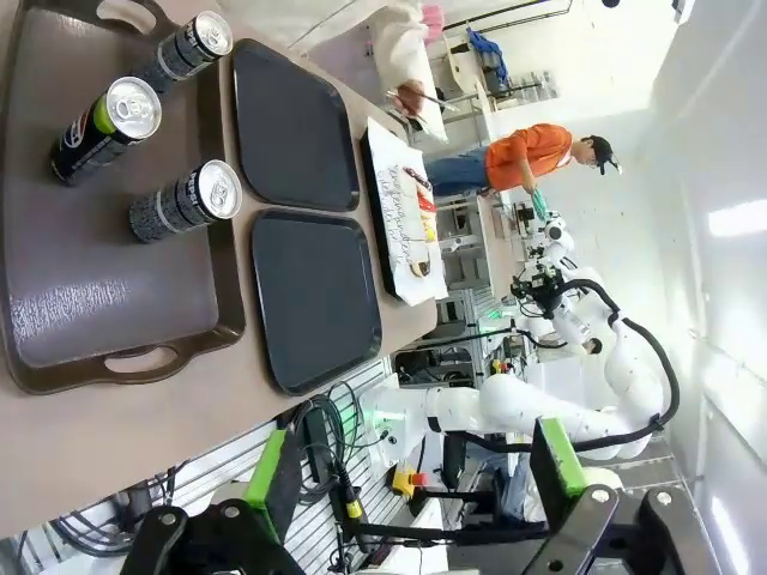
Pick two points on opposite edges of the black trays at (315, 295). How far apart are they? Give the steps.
True size ≈ 26.2 cm
Edges: (303, 214), (329, 380)
Size in pixels = sqrt((329 - 303)^2 + (380 - 214)^2) = 168 px
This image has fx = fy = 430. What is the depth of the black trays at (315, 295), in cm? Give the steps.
Depth = focal length * true size / size in pixels = 430 * 26.2 / 168 = 67.1 cm
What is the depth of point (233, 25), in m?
0.54
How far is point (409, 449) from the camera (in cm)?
113.1
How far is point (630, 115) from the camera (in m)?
3.54
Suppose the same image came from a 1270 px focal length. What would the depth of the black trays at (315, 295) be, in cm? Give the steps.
Depth = focal length * true size / size in pixels = 1270 * 26.2 / 168 = 198.1 cm
